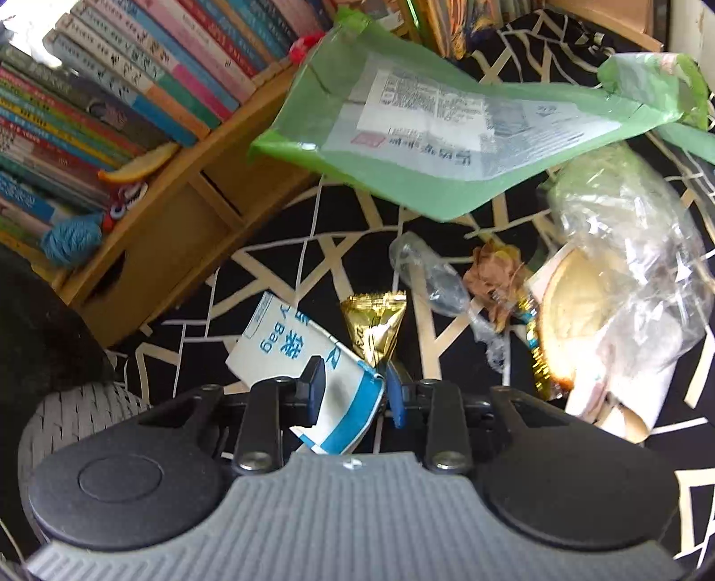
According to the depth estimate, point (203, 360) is 22.4 cm from the camera.
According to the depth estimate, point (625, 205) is 11.0 cm from the camera.
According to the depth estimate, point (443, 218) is 16.3 cm from the camera.
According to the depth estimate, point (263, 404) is 8.1 cm from the camera.
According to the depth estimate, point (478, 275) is 17.6 cm from the camera.
